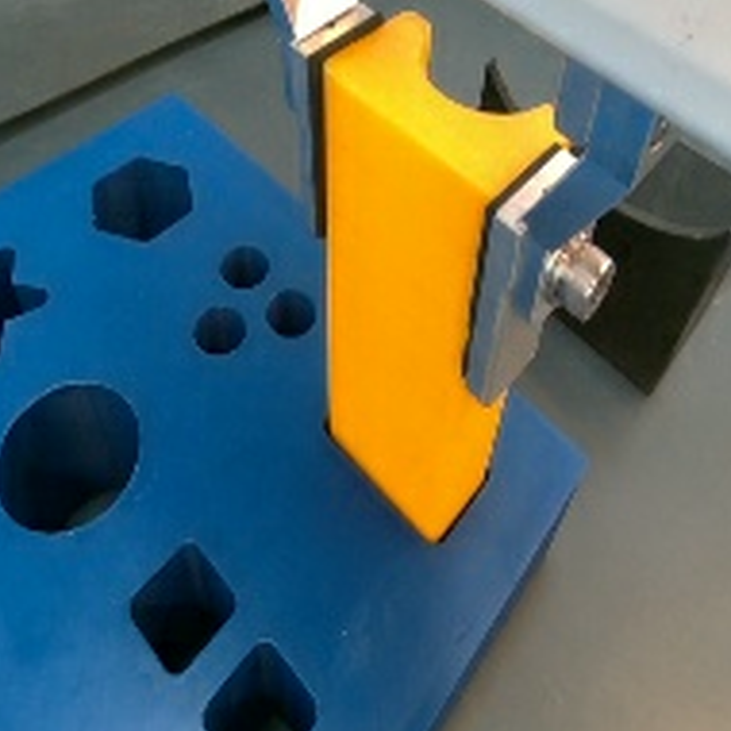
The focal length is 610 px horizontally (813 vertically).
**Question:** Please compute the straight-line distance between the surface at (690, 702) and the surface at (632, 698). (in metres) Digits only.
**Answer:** 0.022

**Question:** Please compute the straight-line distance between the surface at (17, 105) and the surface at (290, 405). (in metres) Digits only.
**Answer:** 0.254

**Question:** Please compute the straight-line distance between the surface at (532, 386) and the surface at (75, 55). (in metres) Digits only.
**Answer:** 0.301

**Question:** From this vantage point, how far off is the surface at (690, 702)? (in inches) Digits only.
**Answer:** 8.4

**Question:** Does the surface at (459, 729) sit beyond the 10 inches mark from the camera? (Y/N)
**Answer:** N.

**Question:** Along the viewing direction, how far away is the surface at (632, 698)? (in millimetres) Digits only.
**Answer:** 213

